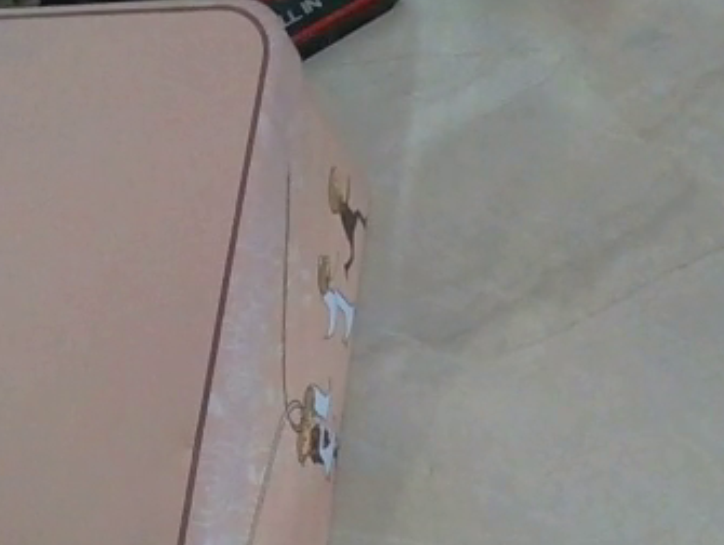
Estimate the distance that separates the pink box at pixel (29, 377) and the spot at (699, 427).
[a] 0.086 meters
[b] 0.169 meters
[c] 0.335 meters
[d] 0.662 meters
b
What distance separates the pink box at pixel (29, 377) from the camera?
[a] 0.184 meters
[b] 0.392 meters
a
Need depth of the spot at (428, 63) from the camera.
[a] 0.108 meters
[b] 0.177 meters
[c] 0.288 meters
c
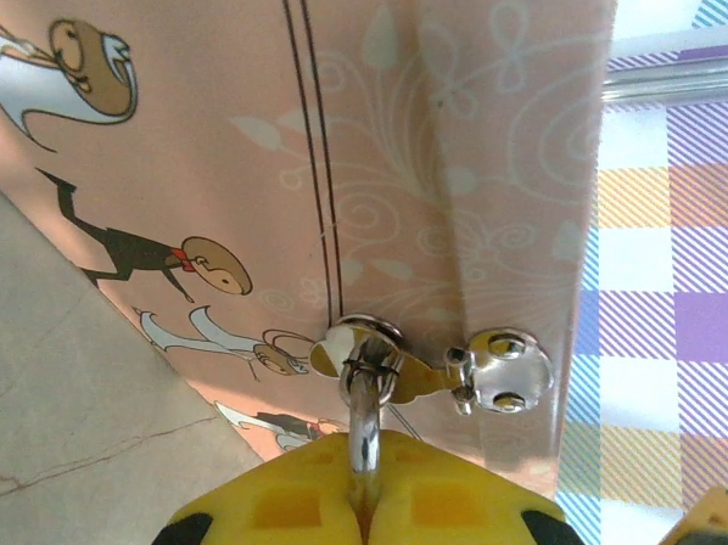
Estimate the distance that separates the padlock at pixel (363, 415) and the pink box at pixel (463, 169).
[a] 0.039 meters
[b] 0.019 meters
a
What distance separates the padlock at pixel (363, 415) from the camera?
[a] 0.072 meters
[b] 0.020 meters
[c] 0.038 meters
a
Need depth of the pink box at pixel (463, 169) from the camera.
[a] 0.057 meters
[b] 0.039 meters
a
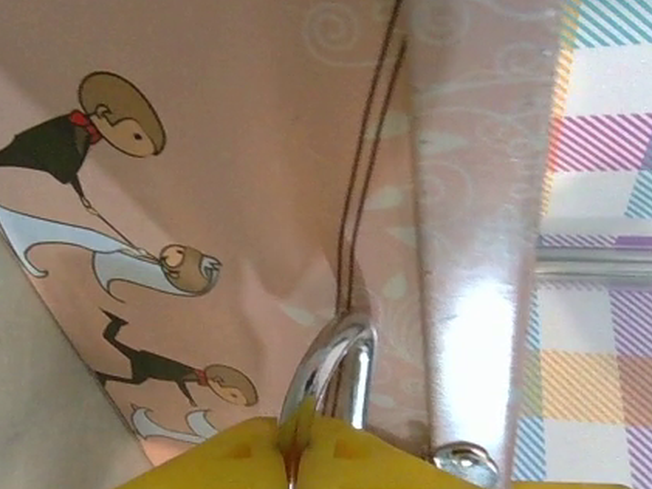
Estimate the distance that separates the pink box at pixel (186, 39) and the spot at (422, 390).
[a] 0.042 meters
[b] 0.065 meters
b
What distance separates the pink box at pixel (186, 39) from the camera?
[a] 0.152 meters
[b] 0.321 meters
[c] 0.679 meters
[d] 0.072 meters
d
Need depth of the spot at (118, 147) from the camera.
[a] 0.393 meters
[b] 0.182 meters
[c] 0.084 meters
c
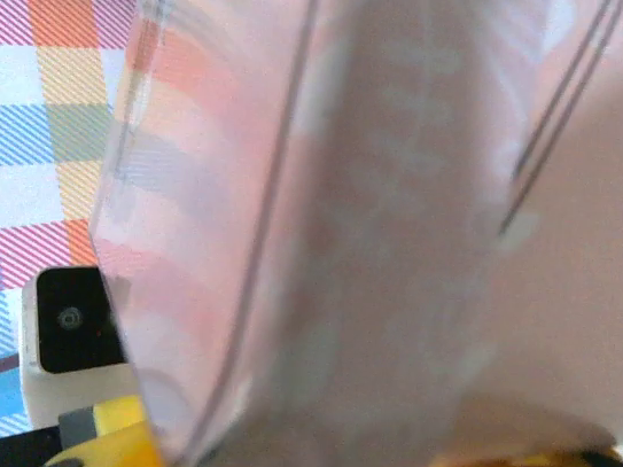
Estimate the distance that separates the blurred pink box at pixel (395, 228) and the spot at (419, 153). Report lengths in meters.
0.012 meters
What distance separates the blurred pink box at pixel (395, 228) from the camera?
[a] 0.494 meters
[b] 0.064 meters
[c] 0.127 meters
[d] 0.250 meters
b
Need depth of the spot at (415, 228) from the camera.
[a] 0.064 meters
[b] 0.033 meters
a
